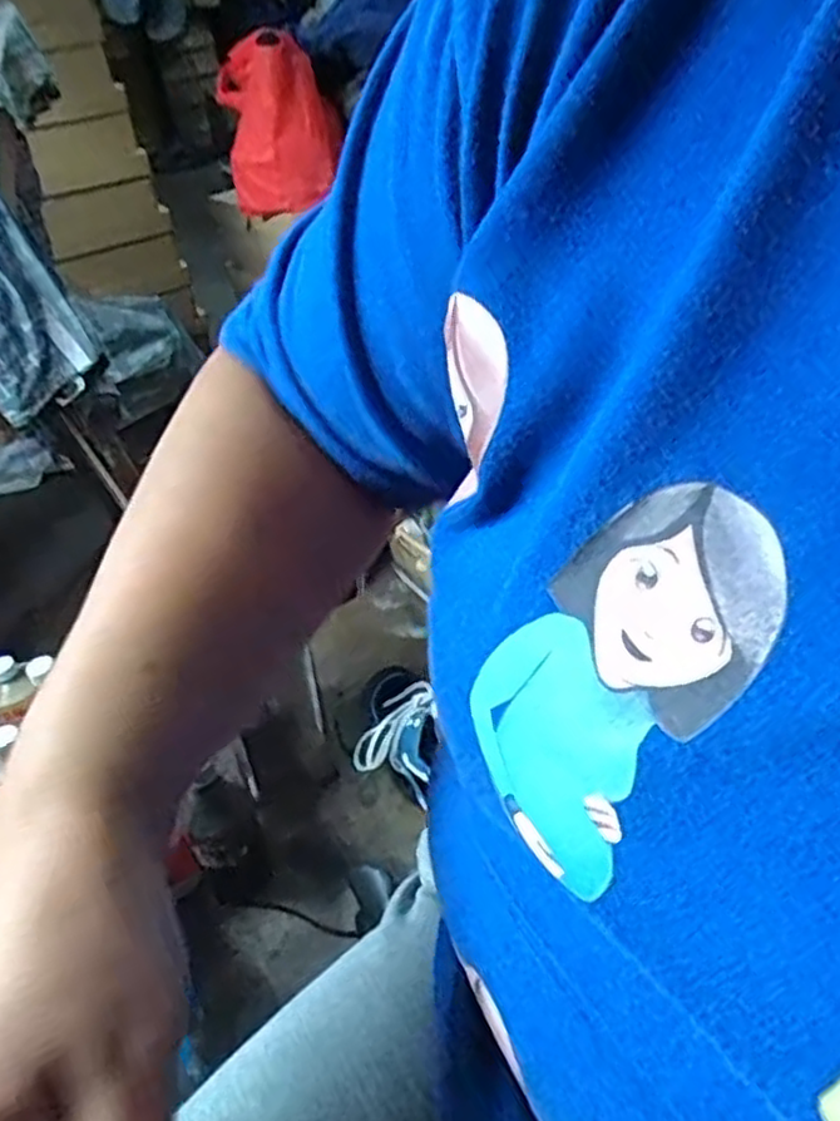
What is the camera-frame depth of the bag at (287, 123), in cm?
103.5
